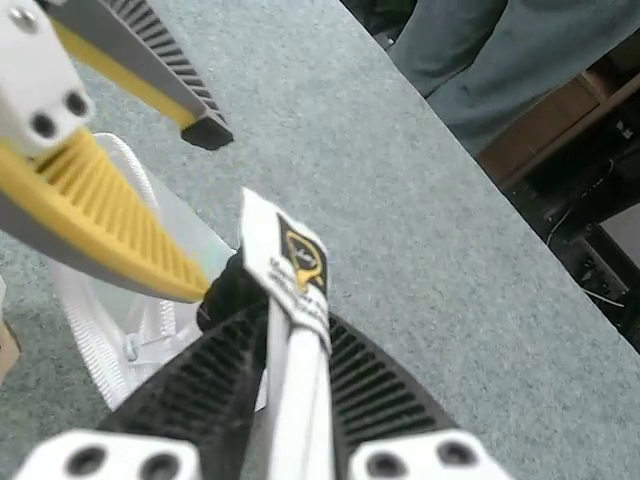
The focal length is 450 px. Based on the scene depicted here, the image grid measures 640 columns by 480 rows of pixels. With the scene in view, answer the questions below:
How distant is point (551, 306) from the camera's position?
0.47 meters

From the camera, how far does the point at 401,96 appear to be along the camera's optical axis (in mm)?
532

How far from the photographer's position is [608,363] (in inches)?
18.15

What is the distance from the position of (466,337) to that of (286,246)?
13.45 inches

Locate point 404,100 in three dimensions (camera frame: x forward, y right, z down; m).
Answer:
(0.530, 0.104, -0.157)

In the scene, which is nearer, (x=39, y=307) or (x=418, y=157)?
(x=39, y=307)

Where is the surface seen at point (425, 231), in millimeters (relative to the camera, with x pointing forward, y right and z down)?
(455, 111, -4)

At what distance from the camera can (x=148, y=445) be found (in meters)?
0.07

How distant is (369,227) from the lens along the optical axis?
1.422ft

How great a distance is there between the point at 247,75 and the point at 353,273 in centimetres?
23.0

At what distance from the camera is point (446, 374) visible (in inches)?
15.46

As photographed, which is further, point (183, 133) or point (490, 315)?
point (490, 315)

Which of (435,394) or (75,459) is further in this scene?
(435,394)

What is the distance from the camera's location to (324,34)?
0.53 meters

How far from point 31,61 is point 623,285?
5.493ft

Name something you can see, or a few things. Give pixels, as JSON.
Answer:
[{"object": "zipper", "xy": [96, 336]}]

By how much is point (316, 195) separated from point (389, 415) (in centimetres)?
35.0

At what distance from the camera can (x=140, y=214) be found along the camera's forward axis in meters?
0.12
